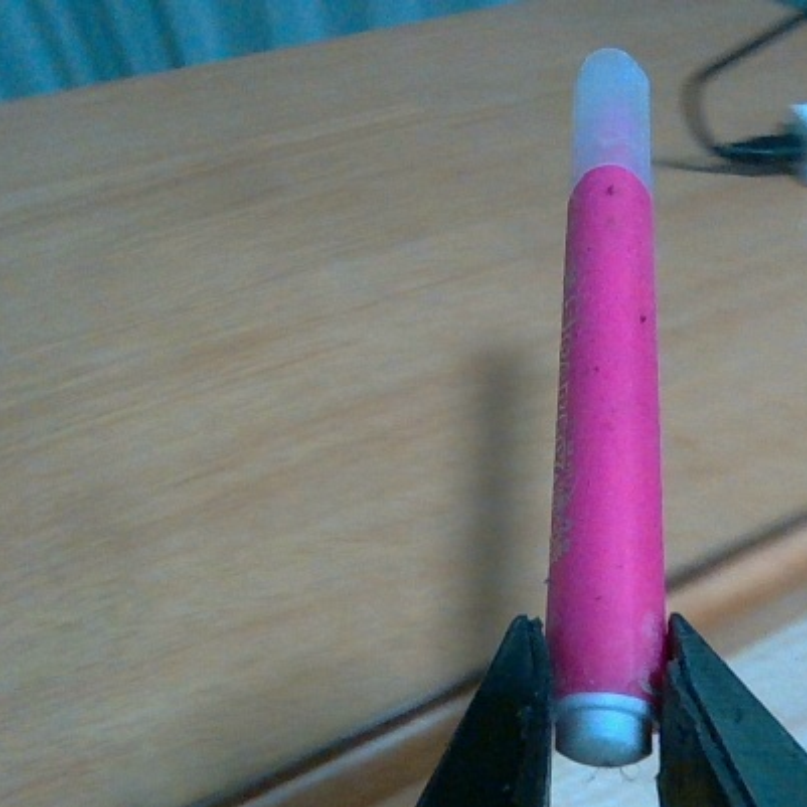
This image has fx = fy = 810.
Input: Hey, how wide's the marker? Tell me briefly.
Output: In reality, the marker is 1.5 cm wide.
